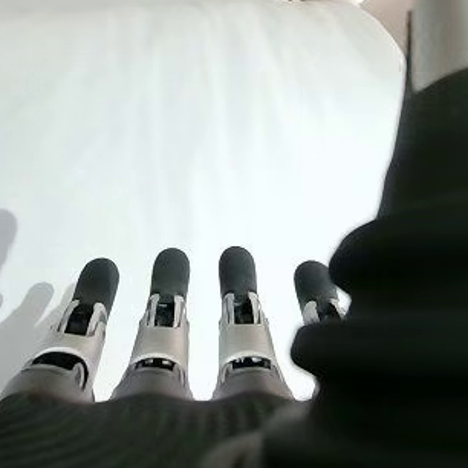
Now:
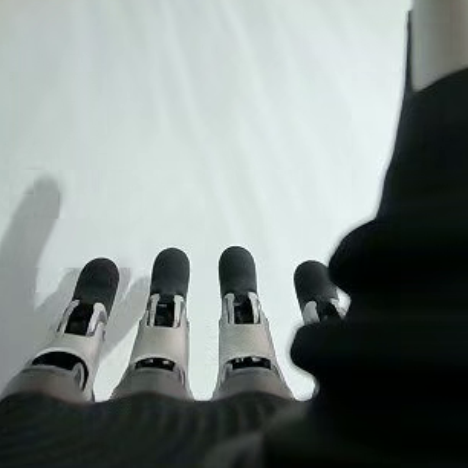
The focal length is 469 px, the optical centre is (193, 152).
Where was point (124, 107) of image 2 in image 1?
[94, 125]
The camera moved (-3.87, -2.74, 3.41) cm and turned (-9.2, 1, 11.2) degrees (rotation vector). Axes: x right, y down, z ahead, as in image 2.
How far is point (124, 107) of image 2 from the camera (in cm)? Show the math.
Same point in image 1: (94, 125)
Lens distortion: small
With the camera's turn undone = (94, 125) rotated by (9.2, -1, -11.2) degrees = (73, 70)
Shift in x = 73 - 124 = -51 px
Pixels from centre = 73 - 193 = -120 px
Depth = (focal length * move right - pixels from centre * move ahead) / shift = (469 * (-3.87) - (-120) * 3.41) / (-51) = (-1815.03 - (-409.2)) / (-51) = -1405.83 / (-51) = 27.6 cm
